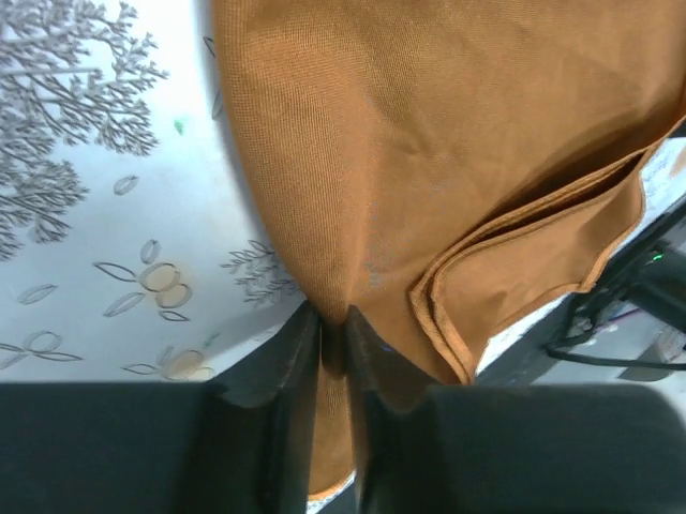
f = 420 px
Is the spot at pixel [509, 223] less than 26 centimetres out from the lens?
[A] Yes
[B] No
A
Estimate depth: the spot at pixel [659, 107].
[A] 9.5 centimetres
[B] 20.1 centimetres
B
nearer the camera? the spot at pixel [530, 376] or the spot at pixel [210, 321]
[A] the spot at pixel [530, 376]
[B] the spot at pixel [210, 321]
B
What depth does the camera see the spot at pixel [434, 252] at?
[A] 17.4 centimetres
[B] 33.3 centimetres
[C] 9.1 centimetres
A
